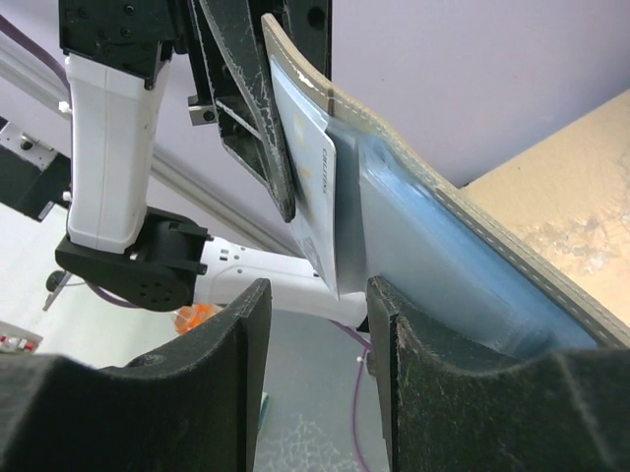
Q: In this image, is point [547, 255] over 30 centimeters away from the camera? Answer yes or no.
A: yes
Q: What's the camera's distance to point [147, 302]? Tell me briefly.
A: Its depth is about 39 centimeters.
Q: camera to point [344, 159] distance pls
Tell me briefly.
A: Estimated at 12 centimeters.
Q: How far do you reckon point [147, 302] is from point [344, 159]? Tell me briefly.
A: It comes to 34 centimeters.
Q: Estimate the camera's range to point [31, 63]. Tell me briefly.
A: Approximately 54 centimeters.
Q: Tell me if point [182, 67] is nearer to the camera than 100 centimeters. Answer yes or no.
A: yes
Q: Distance of point [464, 28] from camera < 100 centimeters? Answer yes or no.
A: yes
